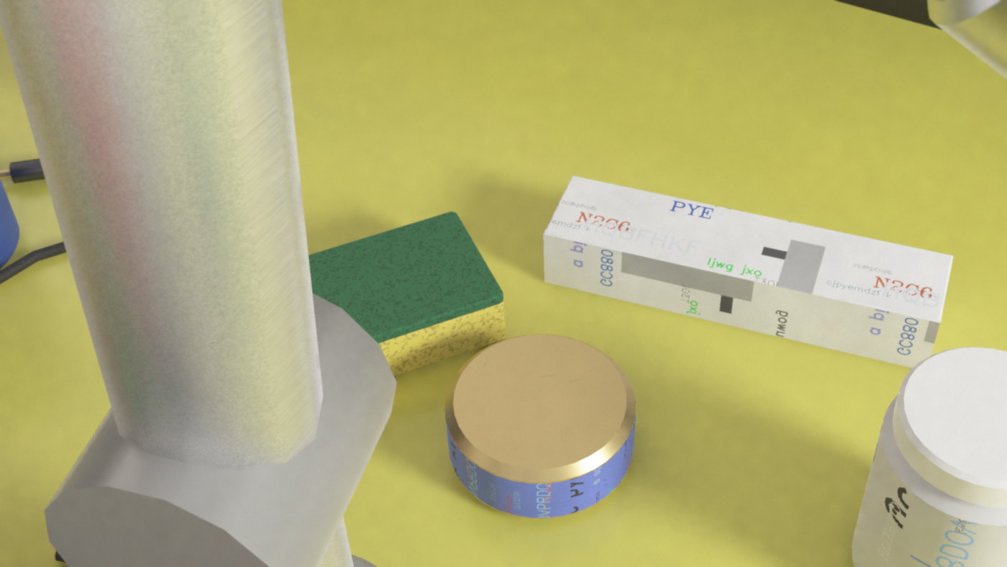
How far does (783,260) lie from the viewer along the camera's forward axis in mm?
659

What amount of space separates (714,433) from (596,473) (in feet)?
0.247

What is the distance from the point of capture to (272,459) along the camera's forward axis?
391 millimetres

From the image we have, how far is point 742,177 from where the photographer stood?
0.756 meters

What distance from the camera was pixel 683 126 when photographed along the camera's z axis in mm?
789

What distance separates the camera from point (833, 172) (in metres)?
0.756

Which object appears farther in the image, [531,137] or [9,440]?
[531,137]

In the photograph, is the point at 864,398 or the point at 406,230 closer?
the point at 864,398

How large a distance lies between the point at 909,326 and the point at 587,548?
186mm

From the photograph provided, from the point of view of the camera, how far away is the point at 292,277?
35.4 centimetres

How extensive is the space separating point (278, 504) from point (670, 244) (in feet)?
1.071

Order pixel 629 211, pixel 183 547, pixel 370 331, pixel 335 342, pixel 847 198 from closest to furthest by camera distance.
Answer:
pixel 183 547 < pixel 335 342 < pixel 370 331 < pixel 629 211 < pixel 847 198

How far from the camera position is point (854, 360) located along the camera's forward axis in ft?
2.163

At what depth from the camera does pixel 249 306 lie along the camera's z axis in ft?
1.128

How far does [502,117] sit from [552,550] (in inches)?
11.81

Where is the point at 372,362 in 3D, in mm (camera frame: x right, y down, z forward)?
(-42, 25, 434)

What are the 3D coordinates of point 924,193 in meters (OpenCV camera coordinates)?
(0.229, -0.049, 0.741)
